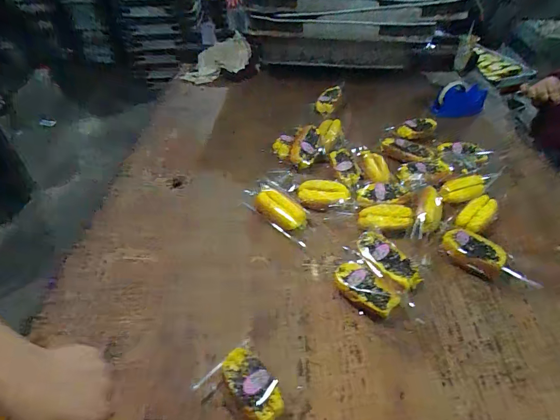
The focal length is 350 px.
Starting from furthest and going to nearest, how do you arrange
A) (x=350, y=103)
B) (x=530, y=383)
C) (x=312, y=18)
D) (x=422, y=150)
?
(x=350, y=103) > (x=312, y=18) > (x=422, y=150) > (x=530, y=383)

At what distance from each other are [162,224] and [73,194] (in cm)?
157.5

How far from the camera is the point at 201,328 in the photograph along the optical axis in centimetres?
60.3

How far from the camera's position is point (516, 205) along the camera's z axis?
0.82 m

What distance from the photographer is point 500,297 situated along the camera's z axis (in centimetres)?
66.3

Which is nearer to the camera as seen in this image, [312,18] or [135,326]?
[135,326]

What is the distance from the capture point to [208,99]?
3.826 ft

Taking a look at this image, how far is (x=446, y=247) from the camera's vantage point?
0.72 m

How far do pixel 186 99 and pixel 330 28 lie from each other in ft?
1.75

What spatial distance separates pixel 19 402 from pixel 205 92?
1.00 meters

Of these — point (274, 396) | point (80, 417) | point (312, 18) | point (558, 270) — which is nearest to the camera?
point (80, 417)

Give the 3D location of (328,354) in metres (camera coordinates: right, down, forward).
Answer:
(0.081, 0.240, 0.580)

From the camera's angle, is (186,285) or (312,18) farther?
(312,18)

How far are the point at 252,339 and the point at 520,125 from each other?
3.606ft

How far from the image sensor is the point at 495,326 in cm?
62.7

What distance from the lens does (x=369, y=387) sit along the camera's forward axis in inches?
21.52

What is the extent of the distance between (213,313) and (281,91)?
2.800ft

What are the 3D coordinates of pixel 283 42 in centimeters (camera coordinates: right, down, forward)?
(1.4, -60.6, 126.5)

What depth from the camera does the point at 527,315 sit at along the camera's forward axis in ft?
2.08

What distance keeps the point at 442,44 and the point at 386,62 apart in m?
0.26

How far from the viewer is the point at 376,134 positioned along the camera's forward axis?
134.6 cm

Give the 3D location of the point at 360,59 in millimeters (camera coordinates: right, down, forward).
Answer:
(283, -531, 1234)

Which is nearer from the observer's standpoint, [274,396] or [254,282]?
[274,396]
